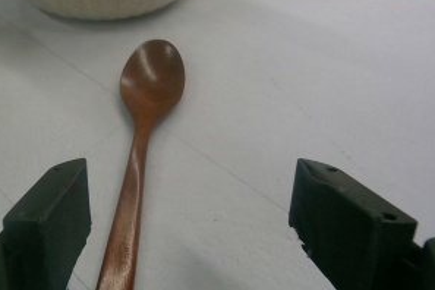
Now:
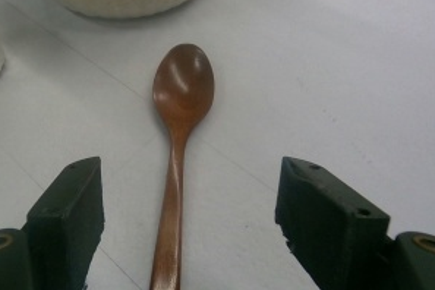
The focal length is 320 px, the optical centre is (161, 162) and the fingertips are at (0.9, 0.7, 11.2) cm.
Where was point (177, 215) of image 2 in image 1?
[135, 206]
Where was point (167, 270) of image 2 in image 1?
[120, 264]
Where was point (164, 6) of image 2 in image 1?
[139, 8]
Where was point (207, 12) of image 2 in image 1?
[182, 19]
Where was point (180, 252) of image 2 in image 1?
[137, 246]
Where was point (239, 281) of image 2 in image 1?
[204, 281]
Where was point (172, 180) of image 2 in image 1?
[131, 169]
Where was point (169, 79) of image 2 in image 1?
[137, 70]
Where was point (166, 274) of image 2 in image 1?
[117, 268]
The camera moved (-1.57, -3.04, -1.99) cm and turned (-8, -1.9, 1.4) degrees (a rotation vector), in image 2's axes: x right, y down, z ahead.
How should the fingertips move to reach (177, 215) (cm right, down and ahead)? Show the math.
Same point in image 1: (135, 206)
Lens distortion: small
Without the rotation = (135, 206) rotated by (8, 1.9, -1.4) degrees = (146, 161)
Parallax in y = 161 - 215 = -54 px
Pixels from centre = 161 - 162 = -1 px
Depth = (focal length * move down - pixels from centre * move ahead) / parallax = (320 * (-3.04) - (-1) * (-1.99)) / (-54) = (-972.8 - 1.99) / (-54) = -974.79 / (-54) = 18.1 cm
Right of the camera = (x - centre x) * depth / focal length = (177 - 161) * 18.1 / 320 = 0.9 cm
Down from the camera = (y - centre y) * depth / focal length = (215 - 162) * 18.1 / 320 = 3.0 cm
From the fingertips = (right, down, depth) - fingertips = (0.9, 3.0, 18.1) - (0.9, 0.7, 11.2) = (0.0, 2.3, 6.9) cm
Would closing now pinch that exact spot? no
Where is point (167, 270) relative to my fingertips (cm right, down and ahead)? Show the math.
Same point in image 1: (120, 264)
Lens distortion: small
Without the rotation = (120, 264) rotated by (8, 1.9, -1.4) degrees = (134, 217)
Parallax in y = 217 - 270 = -53 px
Pixels from centre = 217 - 162 = 55 px
Depth = (focal length * move down - pixels from centre * move ahead) / parallax = (320 * (-3.04) - 55 * (-1.99)) / (-53) = (-972.8 - (-109.45)) / (-53) = -863.35 / (-53) = 16.3 cm
Right of the camera = (x - centre x) * depth / focal length = (167 - 161) * 16.3 / 320 = 0.3 cm
Down from the camera = (y - centre y) * depth / focal length = (270 - 162) * 16.3 / 320 = 5.5 cm
From the fingertips = (right, down, depth) - fingertips = (0.3, 5.5, 16.3) - (0.9, 0.7, 11.2) = (-0.6, 4.8, 5.1) cm
Would closing now pinch that exact spot? no
